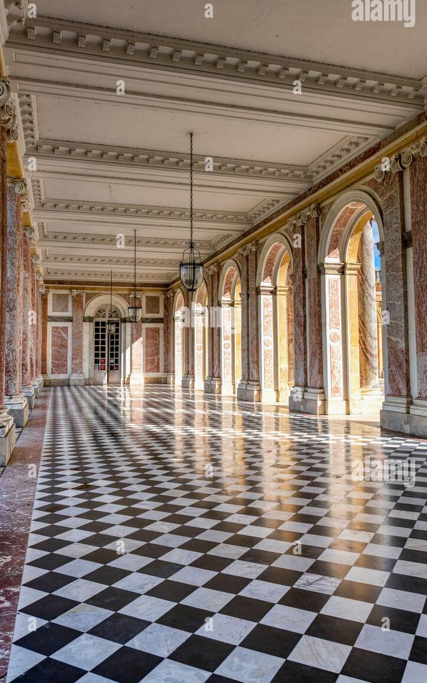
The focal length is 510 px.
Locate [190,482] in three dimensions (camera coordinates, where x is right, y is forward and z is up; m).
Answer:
(-0.27, 6.01, -1.67)

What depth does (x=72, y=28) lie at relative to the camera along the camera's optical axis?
6.97 meters

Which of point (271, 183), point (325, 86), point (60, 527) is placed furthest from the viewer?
point (271, 183)

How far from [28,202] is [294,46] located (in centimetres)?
792

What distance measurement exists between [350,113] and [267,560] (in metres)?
8.45

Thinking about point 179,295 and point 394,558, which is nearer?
point 394,558

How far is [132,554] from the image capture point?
3.78 meters

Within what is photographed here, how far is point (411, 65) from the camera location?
8.27 m

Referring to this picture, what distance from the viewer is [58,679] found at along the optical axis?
2248 mm

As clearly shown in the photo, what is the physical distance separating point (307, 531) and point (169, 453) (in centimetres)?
391

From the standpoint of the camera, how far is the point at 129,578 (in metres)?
3.35

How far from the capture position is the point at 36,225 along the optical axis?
16.8m

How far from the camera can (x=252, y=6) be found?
263 inches

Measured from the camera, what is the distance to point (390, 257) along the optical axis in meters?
10.2

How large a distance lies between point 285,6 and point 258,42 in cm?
89

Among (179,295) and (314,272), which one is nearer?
(314,272)

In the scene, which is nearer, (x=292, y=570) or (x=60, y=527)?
(x=292, y=570)

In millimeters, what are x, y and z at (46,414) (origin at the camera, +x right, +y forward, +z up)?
(-4384, 13303, -1931)

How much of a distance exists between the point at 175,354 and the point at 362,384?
53.6 feet

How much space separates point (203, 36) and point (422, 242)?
5.13m

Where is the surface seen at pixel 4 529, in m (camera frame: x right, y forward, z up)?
(-1.79, 4.32, -1.61)

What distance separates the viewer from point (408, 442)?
8660 millimetres

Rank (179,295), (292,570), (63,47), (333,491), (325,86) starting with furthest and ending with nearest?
(179,295), (325,86), (63,47), (333,491), (292,570)
